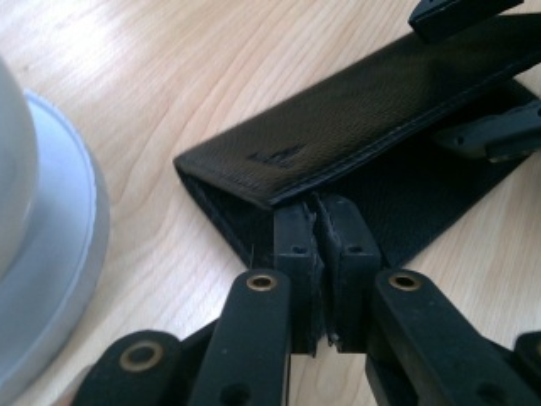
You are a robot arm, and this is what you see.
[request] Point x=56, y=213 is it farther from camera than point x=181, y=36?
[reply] Nope
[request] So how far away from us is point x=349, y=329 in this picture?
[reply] It's about 3.0 inches away.
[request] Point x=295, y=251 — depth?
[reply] About 3.1 inches from the camera.
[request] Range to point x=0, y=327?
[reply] It's roughly 5.1 inches from the lens.
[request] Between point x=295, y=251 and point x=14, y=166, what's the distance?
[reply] I get 3.3 inches.
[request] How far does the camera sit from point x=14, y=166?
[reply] Close to 4.1 inches.
